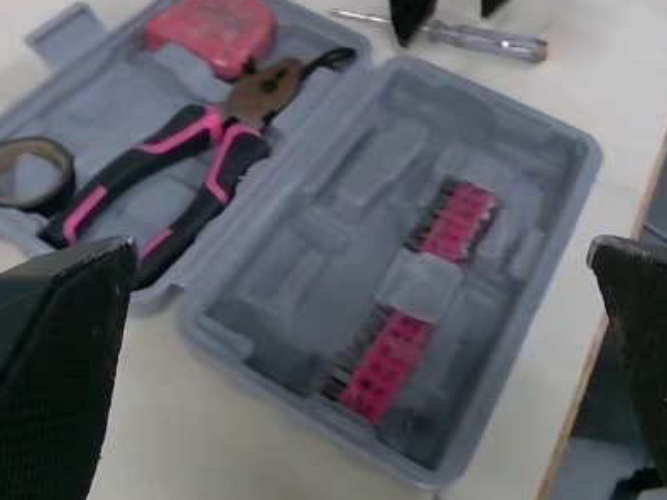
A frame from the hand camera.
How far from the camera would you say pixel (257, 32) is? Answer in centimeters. About 35 centimeters
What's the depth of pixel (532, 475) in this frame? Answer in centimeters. About 25 centimeters
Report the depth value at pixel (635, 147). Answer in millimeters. About 359 millimeters
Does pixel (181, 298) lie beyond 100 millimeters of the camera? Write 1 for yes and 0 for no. 1
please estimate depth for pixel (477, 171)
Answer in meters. About 0.32 meters
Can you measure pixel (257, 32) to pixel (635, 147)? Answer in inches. About 8 inches
